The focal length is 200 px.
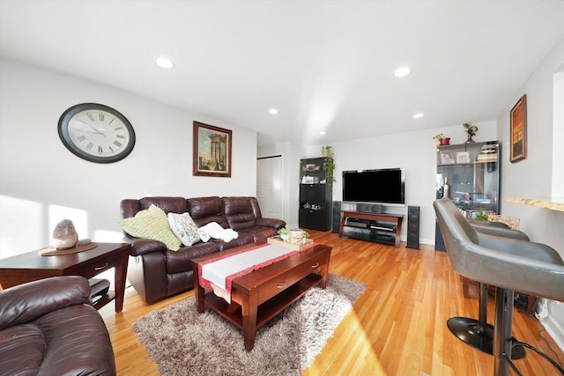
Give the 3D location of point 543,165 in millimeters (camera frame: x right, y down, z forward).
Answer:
(2303, -194, 1743)

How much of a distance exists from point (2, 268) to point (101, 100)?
197cm

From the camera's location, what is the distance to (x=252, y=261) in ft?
5.52

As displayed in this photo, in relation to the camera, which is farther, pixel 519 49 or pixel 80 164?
pixel 80 164

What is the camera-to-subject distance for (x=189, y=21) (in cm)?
142

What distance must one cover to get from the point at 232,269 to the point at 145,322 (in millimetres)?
830

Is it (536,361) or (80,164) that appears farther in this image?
(80,164)

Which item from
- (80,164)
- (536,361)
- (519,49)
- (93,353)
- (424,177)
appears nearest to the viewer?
(93,353)

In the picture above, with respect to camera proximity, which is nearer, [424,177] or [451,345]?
[451,345]

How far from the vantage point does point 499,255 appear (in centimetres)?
89

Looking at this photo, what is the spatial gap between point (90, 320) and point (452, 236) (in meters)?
1.79

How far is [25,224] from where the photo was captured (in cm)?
193

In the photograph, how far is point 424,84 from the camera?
223 cm

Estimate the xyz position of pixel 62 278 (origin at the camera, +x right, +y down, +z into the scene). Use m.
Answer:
(-1.15, 0.48, 1.04)

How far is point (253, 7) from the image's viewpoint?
1.29 m

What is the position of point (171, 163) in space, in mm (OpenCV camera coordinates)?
(-1656, -369, 2961)

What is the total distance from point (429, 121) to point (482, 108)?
65 centimetres

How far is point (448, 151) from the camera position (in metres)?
3.51

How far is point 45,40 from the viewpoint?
162 centimetres

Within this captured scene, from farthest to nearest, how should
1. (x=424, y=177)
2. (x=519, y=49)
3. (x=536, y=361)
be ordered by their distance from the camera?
(x=424, y=177) → (x=519, y=49) → (x=536, y=361)

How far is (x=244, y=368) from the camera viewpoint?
3.90 ft

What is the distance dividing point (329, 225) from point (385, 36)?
13.4 feet

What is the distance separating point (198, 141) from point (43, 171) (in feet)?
5.70
